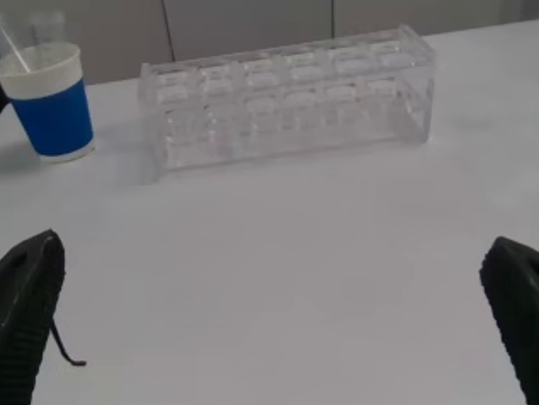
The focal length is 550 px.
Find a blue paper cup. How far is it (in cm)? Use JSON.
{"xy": [45, 89], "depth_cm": 47.6}
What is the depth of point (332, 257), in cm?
37.2
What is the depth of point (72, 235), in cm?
43.3
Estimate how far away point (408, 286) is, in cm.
34.1
